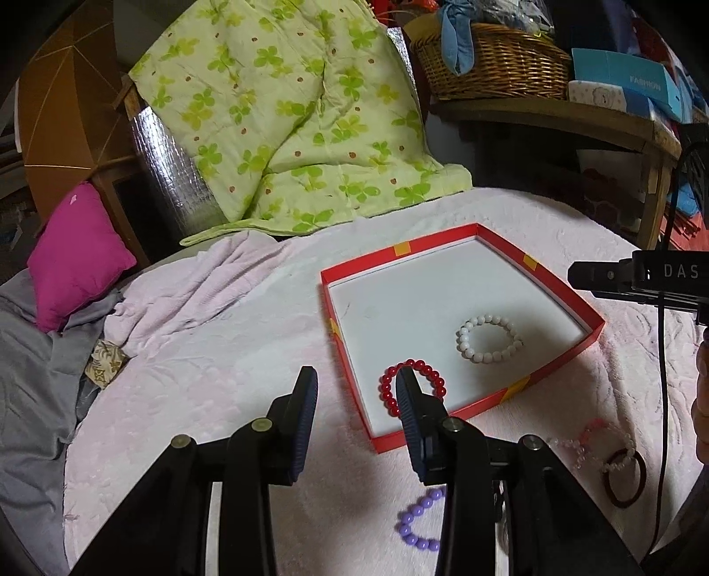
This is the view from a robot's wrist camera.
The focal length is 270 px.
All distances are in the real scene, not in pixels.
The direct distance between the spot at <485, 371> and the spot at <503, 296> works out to 11.5 centimeters.
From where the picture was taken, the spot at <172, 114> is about 56.6 centimeters away.
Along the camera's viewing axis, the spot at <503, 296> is 29.4 centimeters out.
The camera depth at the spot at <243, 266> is 48.7 centimeters.
